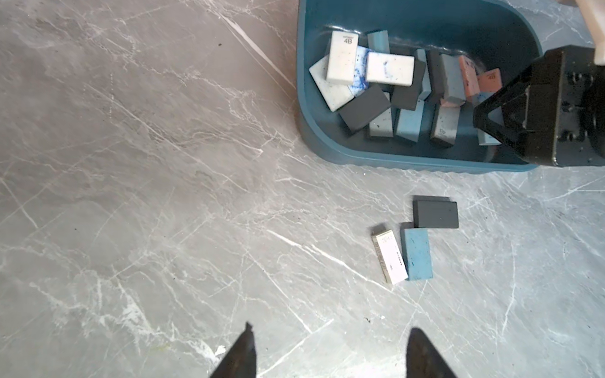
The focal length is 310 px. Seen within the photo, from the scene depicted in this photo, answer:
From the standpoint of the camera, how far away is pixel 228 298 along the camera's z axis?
0.846ft

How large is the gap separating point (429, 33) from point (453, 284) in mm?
247

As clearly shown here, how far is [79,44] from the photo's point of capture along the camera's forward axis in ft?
0.893

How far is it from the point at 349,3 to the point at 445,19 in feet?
0.341

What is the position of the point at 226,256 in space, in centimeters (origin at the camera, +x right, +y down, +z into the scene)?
(-6.0, 5.1, 26.3)

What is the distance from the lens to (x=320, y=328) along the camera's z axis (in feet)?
0.869

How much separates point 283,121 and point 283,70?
0.049 m

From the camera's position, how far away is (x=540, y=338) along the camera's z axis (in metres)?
0.296

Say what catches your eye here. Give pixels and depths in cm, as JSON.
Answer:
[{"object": "blue eraser", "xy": [417, 253], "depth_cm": 27.9}, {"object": "white eraser", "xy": [390, 257], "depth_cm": 27.2}, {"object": "black eraser", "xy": [435, 212], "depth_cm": 29.0}]

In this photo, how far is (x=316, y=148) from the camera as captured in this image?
0.865 ft

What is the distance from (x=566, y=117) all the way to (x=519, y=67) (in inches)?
6.61

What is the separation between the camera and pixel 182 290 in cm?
25.4

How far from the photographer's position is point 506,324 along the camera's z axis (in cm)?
29.2

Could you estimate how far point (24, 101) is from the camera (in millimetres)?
258

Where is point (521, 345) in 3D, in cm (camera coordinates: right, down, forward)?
(21.8, 14.5, 29.2)

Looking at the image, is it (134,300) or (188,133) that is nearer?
(134,300)

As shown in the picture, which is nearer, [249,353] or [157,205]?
[249,353]

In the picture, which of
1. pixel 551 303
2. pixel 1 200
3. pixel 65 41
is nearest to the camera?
pixel 1 200
